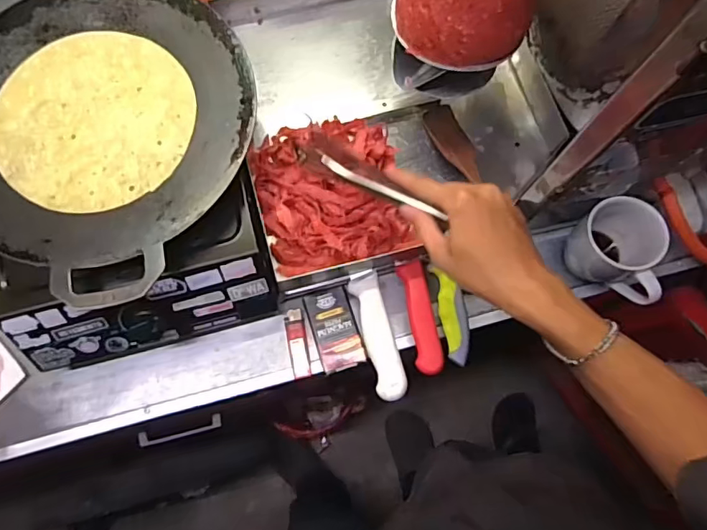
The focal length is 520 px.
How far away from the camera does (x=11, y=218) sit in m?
0.500

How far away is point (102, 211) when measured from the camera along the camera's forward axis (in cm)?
50.9

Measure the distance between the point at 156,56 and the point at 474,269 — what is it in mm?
413

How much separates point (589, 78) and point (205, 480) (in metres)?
1.079

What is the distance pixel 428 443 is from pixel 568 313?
46.68 inches

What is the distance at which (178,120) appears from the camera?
533mm

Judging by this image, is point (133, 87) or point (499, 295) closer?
point (499, 295)

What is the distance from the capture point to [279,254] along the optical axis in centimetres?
58.9

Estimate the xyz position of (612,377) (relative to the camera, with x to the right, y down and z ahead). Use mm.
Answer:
(190, 82, 391)

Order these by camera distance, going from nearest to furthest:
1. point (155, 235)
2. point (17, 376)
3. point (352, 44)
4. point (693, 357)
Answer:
1. point (155, 235)
2. point (17, 376)
3. point (352, 44)
4. point (693, 357)

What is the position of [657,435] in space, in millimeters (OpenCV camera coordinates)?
(215, 120, 381)

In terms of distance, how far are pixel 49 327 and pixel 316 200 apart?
0.311m

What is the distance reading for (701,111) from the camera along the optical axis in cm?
37.8

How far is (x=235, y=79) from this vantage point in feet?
1.763

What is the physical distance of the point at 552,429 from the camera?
1.391 metres

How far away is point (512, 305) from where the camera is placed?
405mm

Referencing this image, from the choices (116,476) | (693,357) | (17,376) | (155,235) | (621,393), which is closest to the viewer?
(621,393)

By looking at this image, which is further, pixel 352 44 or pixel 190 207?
pixel 352 44

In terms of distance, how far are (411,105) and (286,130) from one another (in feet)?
0.530

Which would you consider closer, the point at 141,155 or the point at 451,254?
the point at 451,254

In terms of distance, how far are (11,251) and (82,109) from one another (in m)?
0.166

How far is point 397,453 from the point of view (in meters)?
1.472

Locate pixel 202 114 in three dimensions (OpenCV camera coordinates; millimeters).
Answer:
(-160, -160, 532)
